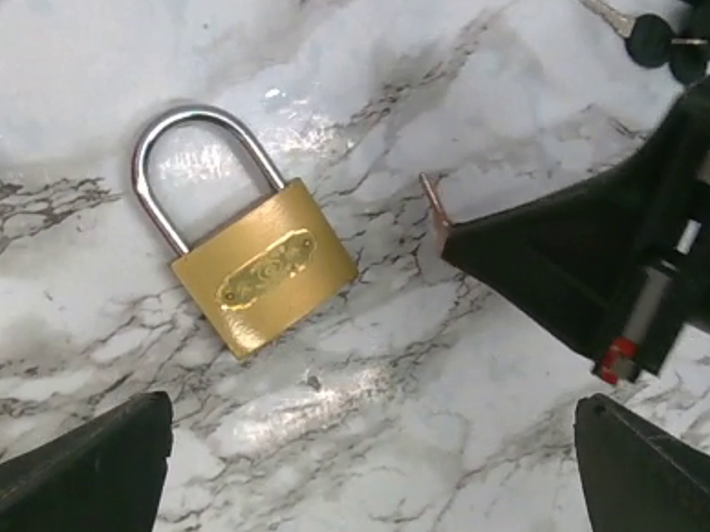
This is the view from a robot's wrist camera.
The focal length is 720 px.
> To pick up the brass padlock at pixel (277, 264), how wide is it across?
55 millimeters or so.
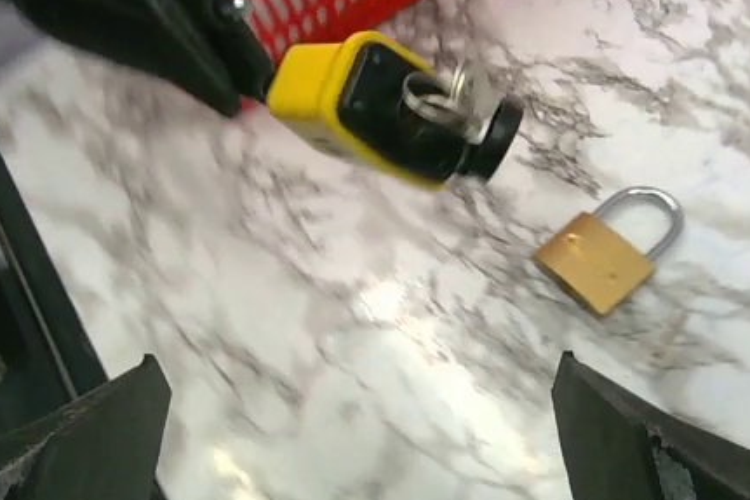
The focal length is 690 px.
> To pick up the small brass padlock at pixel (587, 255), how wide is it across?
61 millimeters or so.
